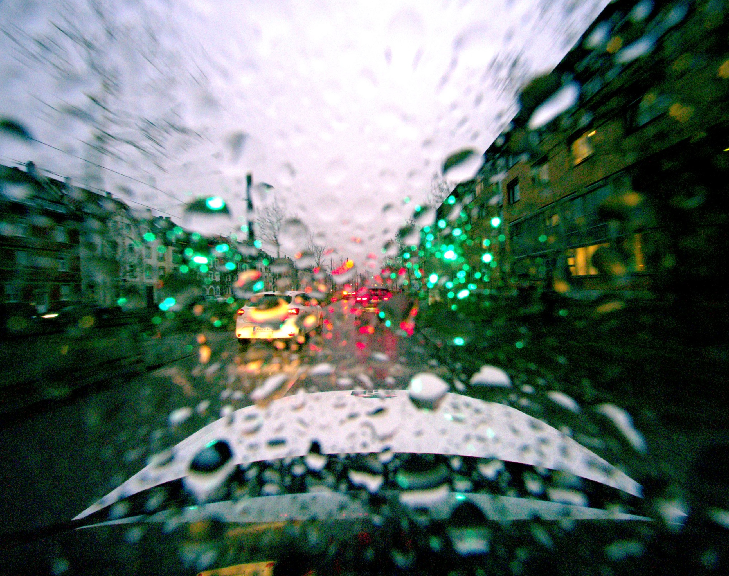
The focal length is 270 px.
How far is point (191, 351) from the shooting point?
6.99 m

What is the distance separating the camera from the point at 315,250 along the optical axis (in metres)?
30.2

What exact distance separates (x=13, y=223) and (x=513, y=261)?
50.7 metres

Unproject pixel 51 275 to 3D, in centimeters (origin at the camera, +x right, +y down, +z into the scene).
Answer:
(-3716, -124, 3182)

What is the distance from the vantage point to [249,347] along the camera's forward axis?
656 centimetres

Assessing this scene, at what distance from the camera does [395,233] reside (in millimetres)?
30788

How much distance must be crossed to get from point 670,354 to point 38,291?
163 feet

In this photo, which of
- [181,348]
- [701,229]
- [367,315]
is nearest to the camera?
[181,348]

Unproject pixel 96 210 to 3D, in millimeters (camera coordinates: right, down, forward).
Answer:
(-5752, -1572, 5747)

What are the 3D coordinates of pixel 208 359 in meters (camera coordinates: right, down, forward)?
(-3.68, 1.64, 6.25)

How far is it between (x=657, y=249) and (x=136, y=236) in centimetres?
6000

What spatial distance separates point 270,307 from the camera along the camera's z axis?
660cm

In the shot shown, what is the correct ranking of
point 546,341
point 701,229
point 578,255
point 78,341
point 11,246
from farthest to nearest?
point 11,246 → point 578,255 → point 701,229 → point 546,341 → point 78,341

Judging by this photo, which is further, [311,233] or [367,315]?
[311,233]

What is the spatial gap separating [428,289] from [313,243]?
60.2ft

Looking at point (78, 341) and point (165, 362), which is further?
point (165, 362)

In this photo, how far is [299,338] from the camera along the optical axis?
6.78 metres

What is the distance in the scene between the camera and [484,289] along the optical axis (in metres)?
30.6

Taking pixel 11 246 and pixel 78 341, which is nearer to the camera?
pixel 78 341

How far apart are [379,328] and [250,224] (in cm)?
733

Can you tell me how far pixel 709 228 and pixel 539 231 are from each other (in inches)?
323

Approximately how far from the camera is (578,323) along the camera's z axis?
8607 mm

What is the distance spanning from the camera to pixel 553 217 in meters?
21.7
